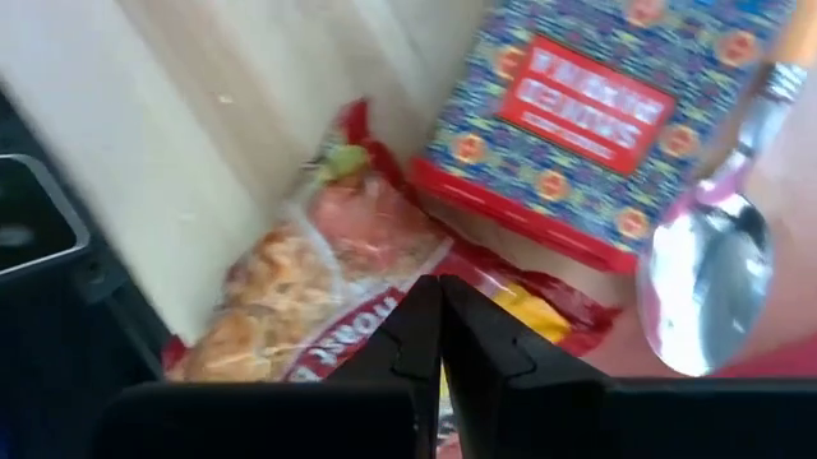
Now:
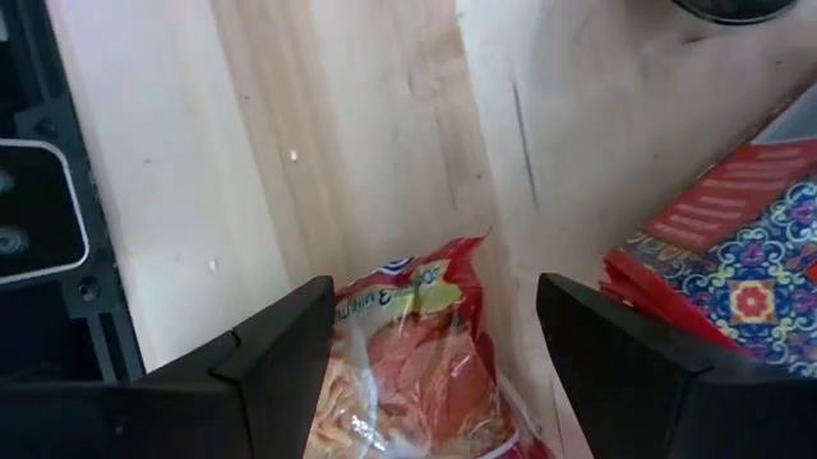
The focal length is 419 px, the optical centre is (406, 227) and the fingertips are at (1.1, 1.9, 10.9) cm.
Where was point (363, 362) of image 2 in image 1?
[309, 230]
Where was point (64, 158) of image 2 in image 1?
[30, 163]
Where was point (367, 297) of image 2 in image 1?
[302, 183]
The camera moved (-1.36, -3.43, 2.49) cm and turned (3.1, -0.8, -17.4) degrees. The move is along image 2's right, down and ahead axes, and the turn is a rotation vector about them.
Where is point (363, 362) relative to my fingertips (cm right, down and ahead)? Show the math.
Same point in image 1: (309, 230)
Lens distortion: small
Corrected for the turn = (309, 230) rotated by (-3.1, 0.8, 17.4) degrees = (315, 224)
Parallax in y = 224 - 362 = -138 px
Pixels from centre = 224 - 227 = -3 px
Depth = (focal length * move down - pixels from centre * move ahead) / parallax = (419 * (-3.43) - (-3) * 2.49) / (-138) = (-1437.17 - (-7.47)) / (-138) = -1429.7 / (-138) = 10.4 cm
Right of the camera = (x - centre x) * depth / focal length = (363 - 406) * 10.4 / 419 = -1.1 cm
Down from the camera = (y - centre y) * depth / focal length = (362 - 227) * 10.4 / 419 = 3.4 cm
From the fingertips = (right, down, depth) - fingertips = (-1.1, 3.4, 10.4) - (1.1, 1.9, 10.9) = (-2.2, 1.5, -0.5) cm
Between the fingers? maybe
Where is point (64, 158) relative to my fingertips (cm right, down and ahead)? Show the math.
Same point in image 1: (30, 163)
Lens distortion: small
Corrected for the turn = (30, 163) rotated by (-3.1, 0.8, 17.4) degrees = (77, 81)
Parallax in y = 81 - 158 = -77 px
Pixels from centre = 81 - 227 = -146 px
Depth = (focal length * move down - pixels from centre * move ahead) / parallax = (419 * (-3.43) - (-146) * 2.49) / (-77) = (-1437.17 - (-363.54)) / (-77) = -1073.63 / (-77) = 13.9 cm
Right of the camera: about -11.5 cm
Down from the camera: about -2.3 cm
From the fingertips = (right, down, depth) - fingertips = (-11.5, -2.3, 13.9) - (1.1, 1.9, 10.9) = (-12.6, -4.2, 3.0) cm
Between the fingers? no
